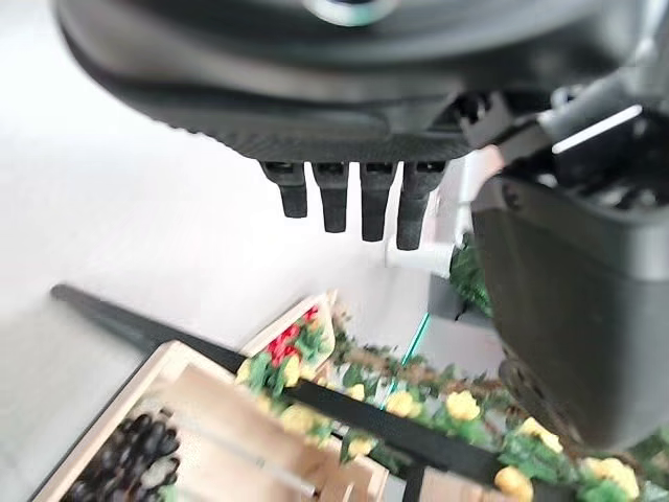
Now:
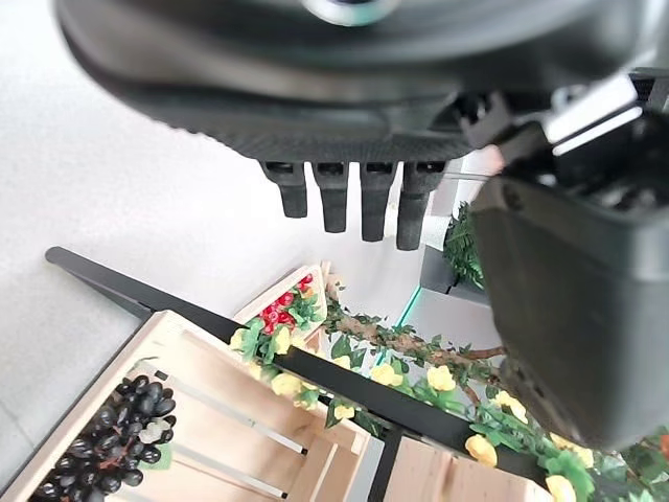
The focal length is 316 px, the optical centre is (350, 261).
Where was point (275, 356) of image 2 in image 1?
[284, 388]
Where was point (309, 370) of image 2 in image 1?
[321, 402]
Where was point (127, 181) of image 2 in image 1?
[135, 216]
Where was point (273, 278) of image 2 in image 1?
[279, 310]
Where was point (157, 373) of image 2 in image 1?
[161, 411]
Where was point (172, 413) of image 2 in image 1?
[177, 453]
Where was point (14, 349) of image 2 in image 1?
[16, 389]
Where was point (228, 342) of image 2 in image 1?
[235, 373]
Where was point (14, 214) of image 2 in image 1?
[22, 251]
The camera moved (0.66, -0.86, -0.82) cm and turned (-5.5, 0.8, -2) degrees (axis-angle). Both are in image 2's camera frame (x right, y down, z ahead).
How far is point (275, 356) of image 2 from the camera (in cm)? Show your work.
Same point in image 1: (284, 388)
Lens distortion: small
Corrected for the turn = (284, 388) rotated by (5.5, -0.8, 2) degrees = (278, 352)
Shift in y = 352 − 356 = -4 px, too small to triangulate
Depth ≈ 40.8 cm
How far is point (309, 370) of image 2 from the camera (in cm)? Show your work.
Same point in image 1: (321, 402)
Lens distortion: small
Corrected for the turn = (321, 402) rotated by (5.5, -0.8, 2) degrees = (313, 366)
Shift in x = 313 − 309 = 4 px, too small to triangulate
Depth ≈ 39.0 cm
